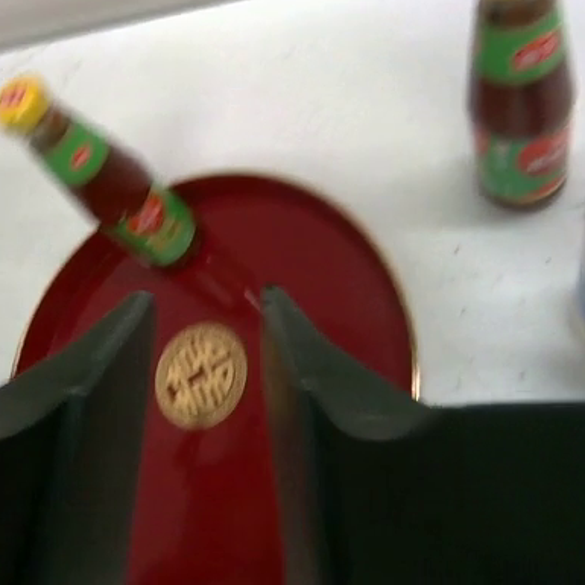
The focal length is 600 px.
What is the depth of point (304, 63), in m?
0.51
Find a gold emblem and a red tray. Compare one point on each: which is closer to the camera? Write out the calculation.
Gold emblem: pixel (201, 371), depth ≈ 41.7 cm
Red tray: pixel (204, 528), depth ≈ 36.9 cm
Comparison: 36.9 < 41.7
Answer: red tray
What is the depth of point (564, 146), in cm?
32.3
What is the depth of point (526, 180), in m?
0.34
